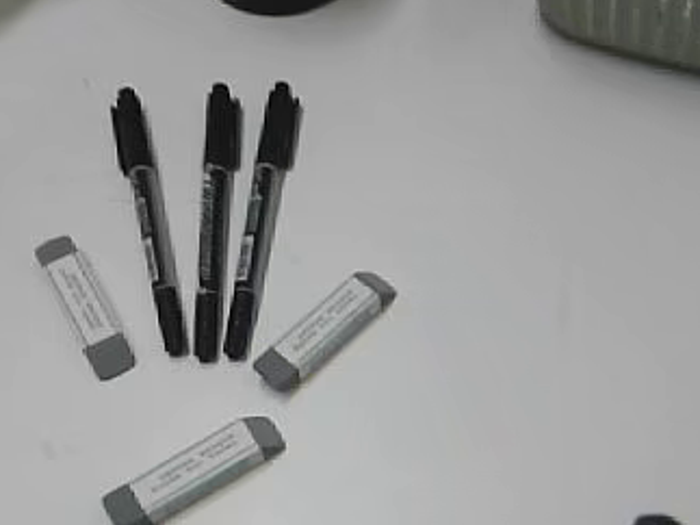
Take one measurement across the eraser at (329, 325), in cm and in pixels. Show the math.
True span ≈ 5.9 cm
Endpoints: (266, 382), (381, 280)
Span in pixels = sqrt((381 - 266)^2 + (382 - 280)^2) = 154 px
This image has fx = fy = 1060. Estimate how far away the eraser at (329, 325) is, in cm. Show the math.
Depth = focal length * true span / span in pixels = 1060 * 5.9 / 154 = 40.6 cm
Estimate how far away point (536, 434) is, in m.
0.369
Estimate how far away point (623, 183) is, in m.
0.425
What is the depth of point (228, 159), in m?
0.430
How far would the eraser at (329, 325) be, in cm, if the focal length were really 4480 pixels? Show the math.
Depth = focal length * true span / span in pixels = 4480 * 5.9 / 154 = 171.6 cm
